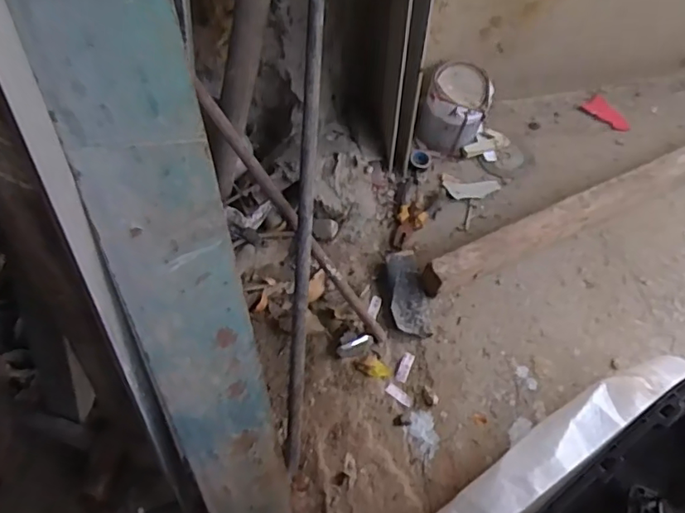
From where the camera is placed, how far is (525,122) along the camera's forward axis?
1.082 meters

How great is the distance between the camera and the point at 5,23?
298 mm

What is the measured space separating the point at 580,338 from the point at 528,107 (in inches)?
18.73

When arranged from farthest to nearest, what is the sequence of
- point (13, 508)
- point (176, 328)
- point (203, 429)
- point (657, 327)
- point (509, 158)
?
point (509, 158) > point (657, 327) > point (13, 508) > point (203, 429) > point (176, 328)

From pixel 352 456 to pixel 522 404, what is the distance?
0.257m

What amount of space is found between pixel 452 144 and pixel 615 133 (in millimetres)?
331

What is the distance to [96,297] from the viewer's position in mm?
412

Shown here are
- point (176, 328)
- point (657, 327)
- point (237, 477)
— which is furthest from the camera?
point (657, 327)

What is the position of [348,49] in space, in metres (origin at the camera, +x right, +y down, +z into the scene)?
(0.009, -0.338, 0.891)

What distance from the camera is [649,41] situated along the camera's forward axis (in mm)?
1075

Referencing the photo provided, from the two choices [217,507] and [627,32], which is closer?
[217,507]

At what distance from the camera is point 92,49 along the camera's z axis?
0.338 meters

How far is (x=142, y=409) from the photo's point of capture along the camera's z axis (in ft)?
1.634

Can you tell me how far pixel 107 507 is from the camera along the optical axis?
720 mm

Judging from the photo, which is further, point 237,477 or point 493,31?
point 493,31

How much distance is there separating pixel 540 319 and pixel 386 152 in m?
0.380

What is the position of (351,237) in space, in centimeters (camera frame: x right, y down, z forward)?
(1.4, -3.1, 92.4)

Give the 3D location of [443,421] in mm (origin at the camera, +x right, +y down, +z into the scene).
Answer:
(141, 233, 783)

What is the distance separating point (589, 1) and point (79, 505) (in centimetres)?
111.4

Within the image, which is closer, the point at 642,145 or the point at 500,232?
the point at 500,232

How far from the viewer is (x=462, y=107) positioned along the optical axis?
94.2 centimetres

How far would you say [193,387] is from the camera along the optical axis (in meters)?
0.506

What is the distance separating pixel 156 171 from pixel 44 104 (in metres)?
0.086
